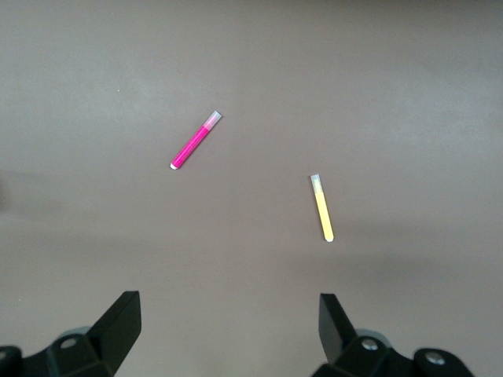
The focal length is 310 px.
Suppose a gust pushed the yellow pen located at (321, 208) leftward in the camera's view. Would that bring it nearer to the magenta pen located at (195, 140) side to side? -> Yes
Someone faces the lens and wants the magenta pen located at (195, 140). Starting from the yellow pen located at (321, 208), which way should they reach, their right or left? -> Right
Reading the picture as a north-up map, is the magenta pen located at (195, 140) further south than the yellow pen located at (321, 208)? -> No
